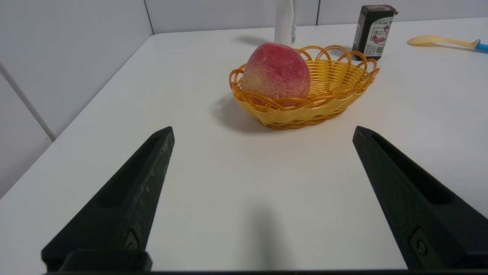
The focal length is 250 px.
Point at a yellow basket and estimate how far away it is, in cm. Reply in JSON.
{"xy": [341, 79], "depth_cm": 32.7}
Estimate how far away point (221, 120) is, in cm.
31.5
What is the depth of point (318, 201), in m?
0.215
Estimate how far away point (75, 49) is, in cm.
35.1
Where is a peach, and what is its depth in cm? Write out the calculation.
Location: (276, 73)
Endpoints: (246, 65), (310, 78)
Span in the image = √((310 - 246)² + (78 - 65)²) = 65 px
Real span ≈ 7.0 cm
Distance = focal length × real span / span in the image = 250 × 7.0 / 65 = 26.9 cm
